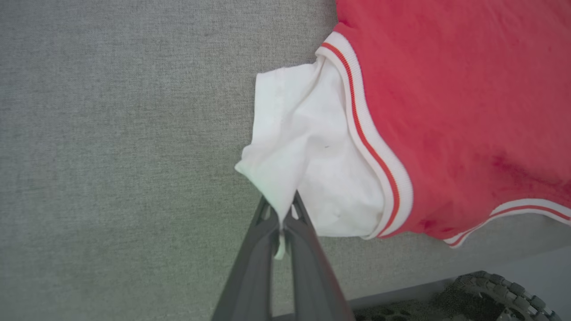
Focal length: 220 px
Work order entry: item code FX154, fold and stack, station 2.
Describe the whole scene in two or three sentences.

A red and white piece of cloth with striped trim lies on a plain grey surface, running off the right side of the view. Dark gripper jaws reach in from the bottom and meet a gathered bit of the white part. A black, ridged object, possibly a cable or chain cover, shows in the bottom right corner.

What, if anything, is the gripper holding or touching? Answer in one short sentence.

The gripper's dark jaws are pinching a piece of white fabric.

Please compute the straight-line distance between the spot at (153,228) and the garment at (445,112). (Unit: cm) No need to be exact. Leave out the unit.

21

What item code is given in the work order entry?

FX154

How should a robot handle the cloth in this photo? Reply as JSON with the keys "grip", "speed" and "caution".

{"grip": "pinch a fold of the fabric firmly but gently", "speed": "slow and smooth", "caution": "avoid tugging hard on the trim or letting the cloth catch on nearby parts"}

